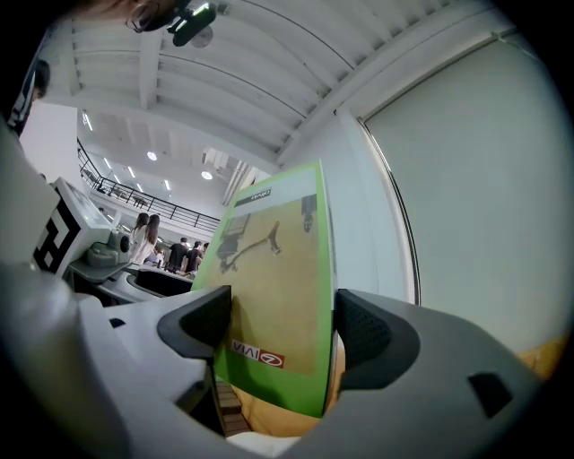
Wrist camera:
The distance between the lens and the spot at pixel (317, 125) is 1.239m.
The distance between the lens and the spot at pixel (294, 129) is 1.444m.
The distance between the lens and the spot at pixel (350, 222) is 0.636m.
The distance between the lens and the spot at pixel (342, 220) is 0.684m.
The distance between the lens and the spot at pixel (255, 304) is 0.080m.
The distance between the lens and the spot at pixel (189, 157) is 4.870m.
